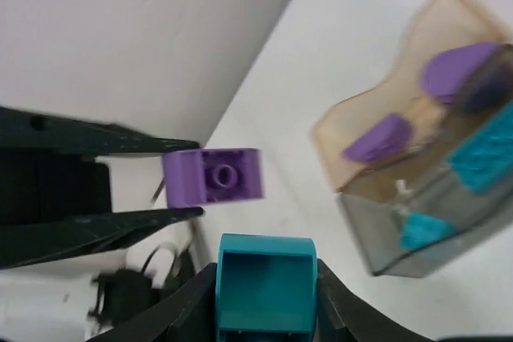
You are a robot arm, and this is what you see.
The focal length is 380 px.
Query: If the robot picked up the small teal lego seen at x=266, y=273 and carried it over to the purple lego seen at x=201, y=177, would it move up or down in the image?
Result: Up.
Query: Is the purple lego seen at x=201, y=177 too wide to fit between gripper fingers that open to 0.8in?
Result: Yes.
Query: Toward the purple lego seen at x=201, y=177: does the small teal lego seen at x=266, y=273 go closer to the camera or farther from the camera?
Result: Farther.
